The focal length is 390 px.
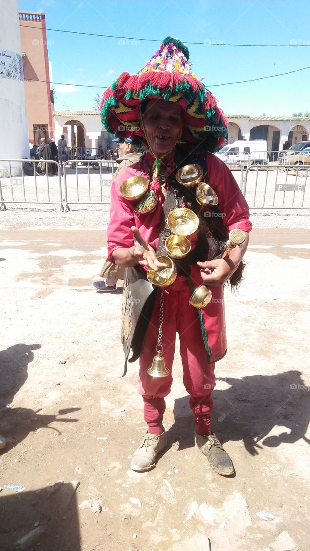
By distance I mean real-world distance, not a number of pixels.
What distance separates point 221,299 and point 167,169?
2.52 ft

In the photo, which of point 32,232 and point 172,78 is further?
point 32,232

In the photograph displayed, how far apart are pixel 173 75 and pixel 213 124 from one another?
12.1 inches

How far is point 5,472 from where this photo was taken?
2262 millimetres

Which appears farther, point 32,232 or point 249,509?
point 32,232

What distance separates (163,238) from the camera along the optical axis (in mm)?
2023

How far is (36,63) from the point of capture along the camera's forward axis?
28625 millimetres

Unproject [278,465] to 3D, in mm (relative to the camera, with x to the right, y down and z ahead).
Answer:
(735, 1134, 2316)

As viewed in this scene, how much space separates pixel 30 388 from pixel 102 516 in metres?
1.31

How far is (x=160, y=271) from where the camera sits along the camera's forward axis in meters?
1.88

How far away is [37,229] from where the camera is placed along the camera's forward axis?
27.8 ft

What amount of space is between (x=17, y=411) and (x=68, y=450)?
0.58 metres

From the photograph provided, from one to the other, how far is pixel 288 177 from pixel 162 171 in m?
20.0

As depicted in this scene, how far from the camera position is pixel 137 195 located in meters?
1.97

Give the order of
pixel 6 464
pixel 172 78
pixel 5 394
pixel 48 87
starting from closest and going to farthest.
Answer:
1. pixel 172 78
2. pixel 6 464
3. pixel 5 394
4. pixel 48 87

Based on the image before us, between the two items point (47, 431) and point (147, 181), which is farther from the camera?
point (47, 431)

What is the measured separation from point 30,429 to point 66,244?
4975mm

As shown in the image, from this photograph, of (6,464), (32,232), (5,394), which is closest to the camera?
(6,464)

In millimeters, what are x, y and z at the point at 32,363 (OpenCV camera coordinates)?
(-1063, 767, 3373)

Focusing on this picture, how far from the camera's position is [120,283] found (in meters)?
5.34

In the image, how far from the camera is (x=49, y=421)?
269cm

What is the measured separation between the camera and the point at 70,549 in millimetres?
1826

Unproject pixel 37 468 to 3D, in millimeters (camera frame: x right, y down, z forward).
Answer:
(-695, 1140, 2293)
